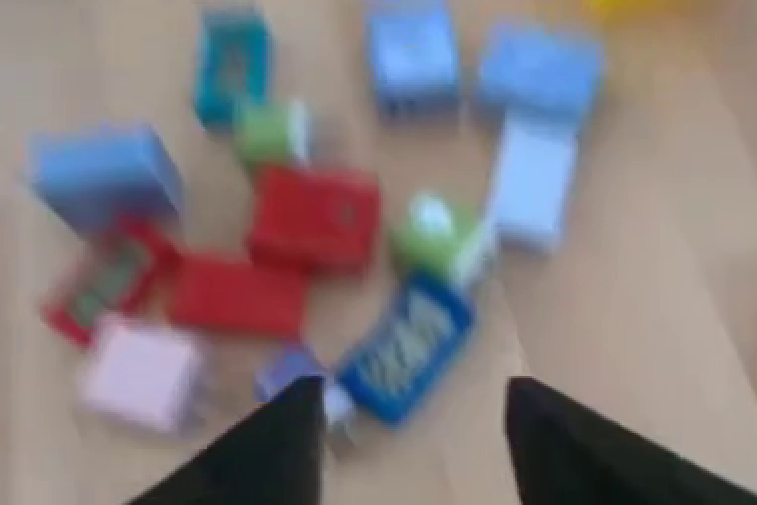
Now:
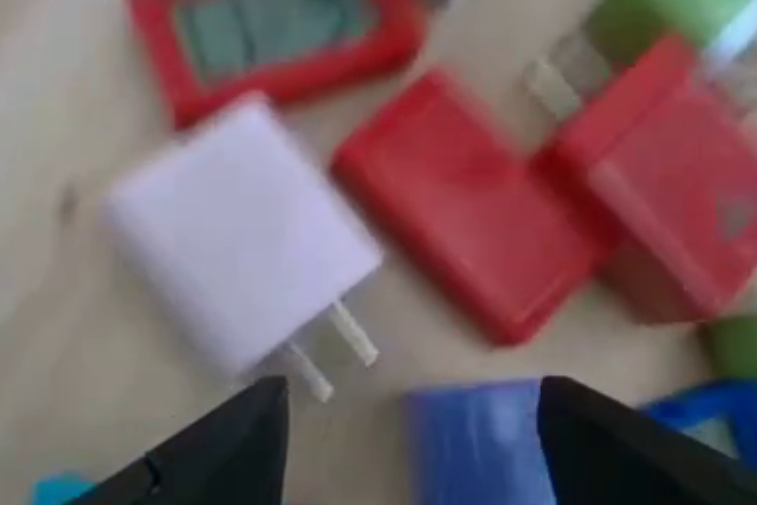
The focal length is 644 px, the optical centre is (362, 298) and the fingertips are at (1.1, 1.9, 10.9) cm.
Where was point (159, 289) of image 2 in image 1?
[125, 419]
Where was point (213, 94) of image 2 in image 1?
[89, 326]
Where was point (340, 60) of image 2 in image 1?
[143, 276]
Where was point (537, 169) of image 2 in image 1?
[254, 260]
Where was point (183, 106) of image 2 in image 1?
[79, 339]
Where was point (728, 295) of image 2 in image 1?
[368, 250]
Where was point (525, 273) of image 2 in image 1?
[278, 302]
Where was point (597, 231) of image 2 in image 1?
[297, 264]
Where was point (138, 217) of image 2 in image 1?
[103, 400]
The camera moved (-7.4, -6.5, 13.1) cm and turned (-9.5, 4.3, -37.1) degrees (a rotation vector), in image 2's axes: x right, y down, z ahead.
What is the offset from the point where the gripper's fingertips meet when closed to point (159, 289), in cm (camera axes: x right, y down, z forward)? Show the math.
Match in image 1: (125, 419)
Lens distortion: small
Corrected for the turn = (125, 419) rotated by (9.5, -4.3, 37.1) degrees = (78, 132)
Disparity in y = 132 - 289 = -157 px
Pixels from centre = 132 - 298 = -166 px
Depth = (focal length × move down - pixels from centre × move ahead) / disparity = (644 × (-6.5) - (-166) × 13.1) / (-157) = (-4186 - (-2174.6)) / (-157) = -2011.4 / (-157) = 12.8 cm
Right of the camera = (x - centre x) × depth / focal length = (159 - 362) × 12.8 / 644 = -4.0 cm
Down from the camera = (y - centre y) × depth / focal length = (289 - 298) × 12.8 / 644 = -0.2 cm
From the fingertips = (right, down, depth) - fingertips = (-4.0, -0.2, 12.8) - (1.1, 1.9, 10.9) = (-5.1, -2.1, 1.9) cm
If I closed now, would that point be between the fingertips? no
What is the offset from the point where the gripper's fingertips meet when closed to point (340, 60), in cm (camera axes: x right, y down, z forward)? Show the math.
Match in image 1: (143, 276)
Lens distortion: small
Corrected for the turn = (143, 276) rotated by (9.5, -4.3, 37.1) degrees = (178, 20)
Disparity in x = 178 - 340 = -162 px
Pixels from centre = 178 - 362 = -184 px
Depth = (focal length × move right - pixels from centre × move ahead) / disparity = (644 × (-7.4) - (-184) × 13.1) / (-162) = (-4765.6 - (-2410.4)) / (-162) = -2355.2 / (-162) = 14.5 cm
Right of the camera = (x - centre x) × depth / focal length = (340 - 362) × 14.5 / 644 = -0.5 cm
Down from the camera = (y - centre y) × depth / focal length = (60 - 298) × 14.5 / 644 = -5.4 cm
From the fingertips = (right, down, depth) - fingertips = (-0.5, -5.4, 14.5) - (1.1, 1.9, 10.9) = (-1.6, -7.3, 3.6) cm
If I closed now, would that point be between the fingertips? no
